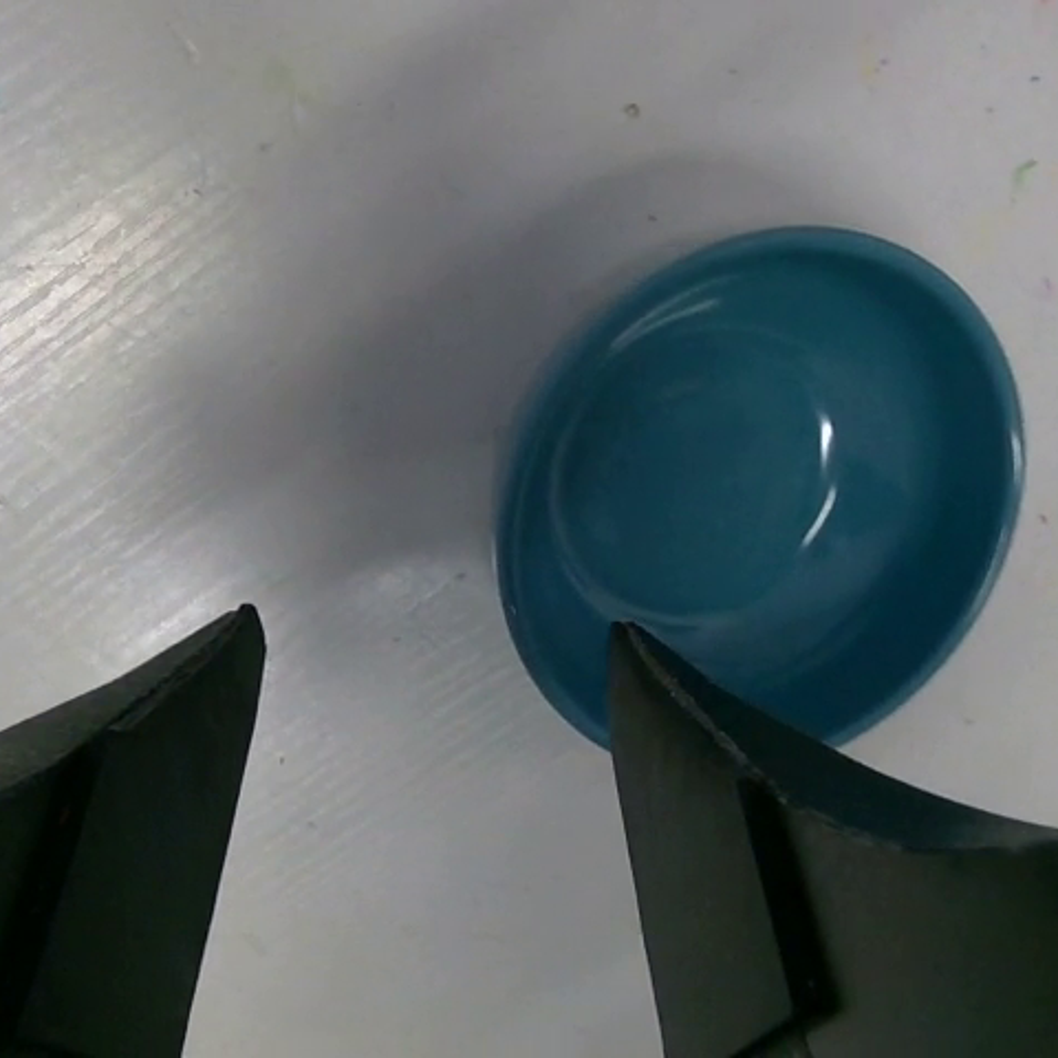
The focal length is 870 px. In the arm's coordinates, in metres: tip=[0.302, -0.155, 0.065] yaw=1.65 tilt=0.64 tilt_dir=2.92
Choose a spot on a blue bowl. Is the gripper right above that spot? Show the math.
Blue bowl: at (765, 468)
Spot straight below the gripper: (391, 544)
Gap right in the image: about 0.091 m
Gap up in the image: about 0.017 m
Image right, in the arm's axes = (cos(yaw), sin(yaw)) = (cos(1.65), sin(1.65)) = (-0.079, 0.997)
Image up, in the arm's axes = (-sin(yaw), cos(yaw)) = (-0.997, -0.079)
Move = gap right * image right + gap up * image up = 0.091 * (-0.079, 0.997) + 0.017 * (-0.997, -0.079) = (-0.024, 0.089) m
New position = tip + move = (0.302, -0.155) + (-0.024, 0.089) = (0.278, -0.066) m
Distance to move = sqrt((-0.024)^2 + 0.089^2) = 0.092 m
Lined up (within 0.02 m)? 0.092 >= 0.02, so no
